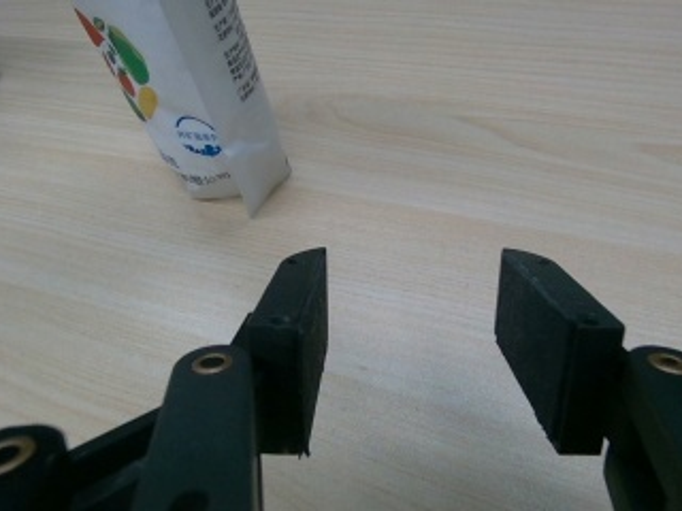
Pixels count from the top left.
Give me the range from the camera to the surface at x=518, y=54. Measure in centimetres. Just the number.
26.8
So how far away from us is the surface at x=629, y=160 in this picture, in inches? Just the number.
7.8
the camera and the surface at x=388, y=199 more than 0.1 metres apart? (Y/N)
Y.
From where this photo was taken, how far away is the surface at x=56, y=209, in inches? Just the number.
8.8
